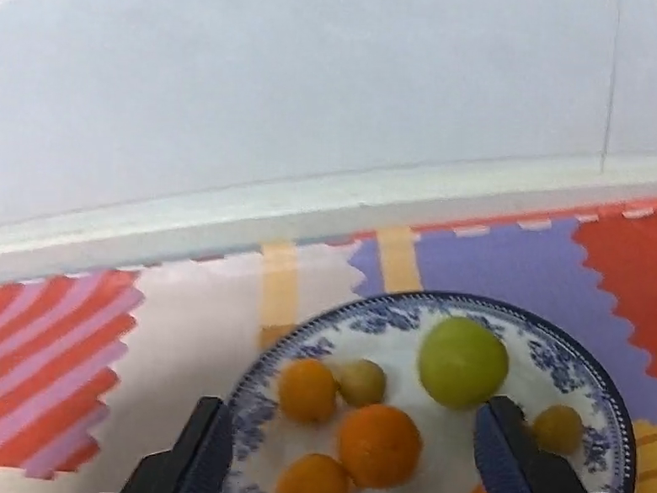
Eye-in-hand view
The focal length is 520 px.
(1) If the picture were mirrored vertically, on which side of the small orange near 376,442 would the small yellow fruit near 558,430 show up, left or right?
1) right 2) left
Solution: 1
(2) If a robot wrongly reported which side of the small orange near 376,442 the small yellow fruit near 558,430 is on, what did it report, right or left?
1) left 2) right
Solution: 1
